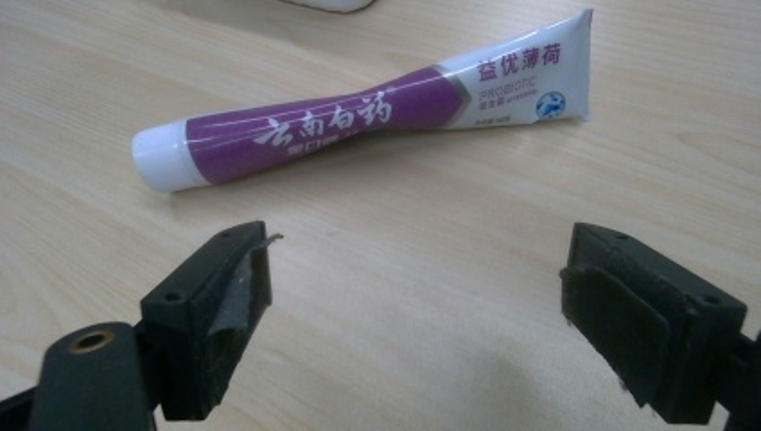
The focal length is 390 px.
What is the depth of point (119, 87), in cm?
21.5
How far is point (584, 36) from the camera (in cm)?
15.8
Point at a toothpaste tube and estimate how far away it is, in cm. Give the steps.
Pixel: (514, 83)
Edge pixels: (146, 182), (588, 63)
Apparent span = sqrt((588 - 146)^2 + (182 - 63)^2) = 458 px
True span ≈ 18.7 cm
Distance = focal length * true span / apparent span = 390 * 18.7 / 458 = 15.9 cm
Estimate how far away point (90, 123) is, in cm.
20.1
